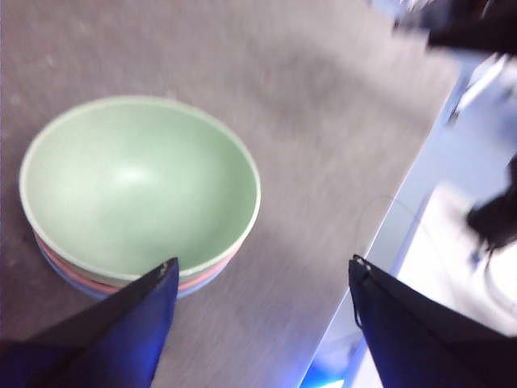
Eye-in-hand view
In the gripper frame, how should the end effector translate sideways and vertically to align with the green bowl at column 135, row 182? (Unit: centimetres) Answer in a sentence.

To center the green bowl at column 135, row 182 on the tool axis, the gripper moves 11.7 centimetres left and 3.4 centimetres down.

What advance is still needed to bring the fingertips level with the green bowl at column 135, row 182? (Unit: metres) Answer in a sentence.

Moving straight along its axis, the tool tip reaches the level of the green bowl at column 135, row 182 after 0.200 metres.

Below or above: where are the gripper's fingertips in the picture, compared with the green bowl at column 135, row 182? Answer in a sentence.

In the picture, the gripper's fingertips are below the green bowl at column 135, row 182.

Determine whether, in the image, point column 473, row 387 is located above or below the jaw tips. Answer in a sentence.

Point column 473, row 387 appears below the jaw tips in the image.

